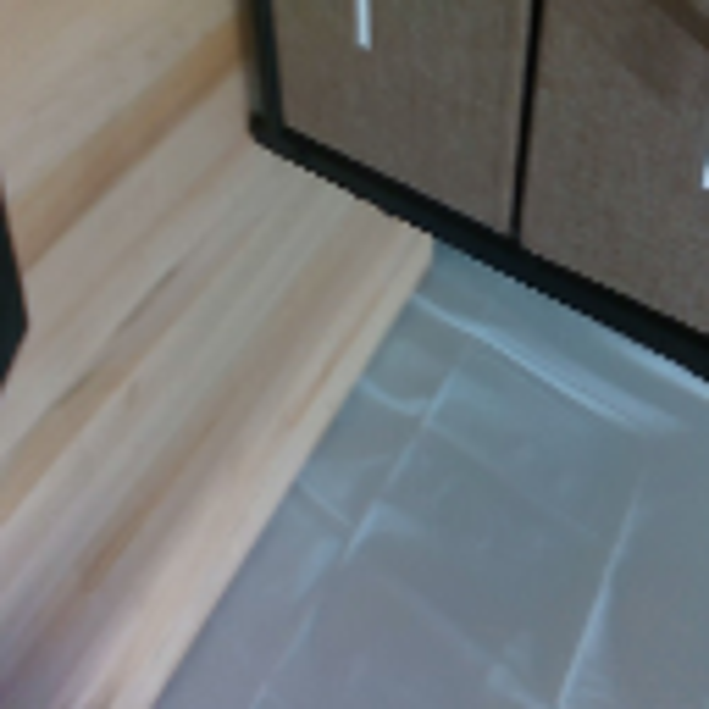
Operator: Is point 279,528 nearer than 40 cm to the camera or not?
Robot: no
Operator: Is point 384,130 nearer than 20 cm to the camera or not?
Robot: no
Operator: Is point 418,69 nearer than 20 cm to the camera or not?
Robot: no
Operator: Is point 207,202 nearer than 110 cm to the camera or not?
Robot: yes
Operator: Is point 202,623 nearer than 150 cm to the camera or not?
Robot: yes
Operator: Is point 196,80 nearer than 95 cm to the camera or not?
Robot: yes
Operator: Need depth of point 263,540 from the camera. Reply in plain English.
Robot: Roughly 73 cm.
